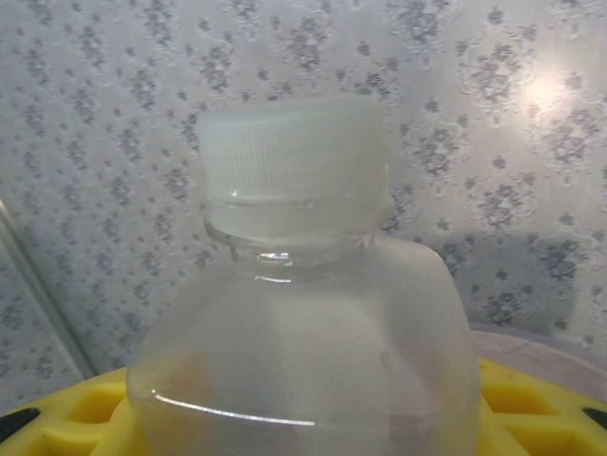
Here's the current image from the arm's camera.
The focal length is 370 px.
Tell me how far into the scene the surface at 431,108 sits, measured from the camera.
Relative to the camera, the surface at 431,108 sits at a depth of 36.4 cm.
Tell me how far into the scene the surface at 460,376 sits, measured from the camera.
Relative to the camera, the surface at 460,376 sits at a depth of 7.4 cm.
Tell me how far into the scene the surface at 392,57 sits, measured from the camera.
Relative to the camera, the surface at 392,57 sits at a depth of 35.7 cm.
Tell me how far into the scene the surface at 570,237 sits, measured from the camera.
Relative to the camera, the surface at 570,237 sits at a depth of 36.7 cm.
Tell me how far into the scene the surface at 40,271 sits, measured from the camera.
Relative to the camera, the surface at 40,271 sits at a depth of 74.9 cm.
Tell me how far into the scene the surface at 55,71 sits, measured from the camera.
Relative to the camera, the surface at 55,71 sits at a depth of 51.4 cm.
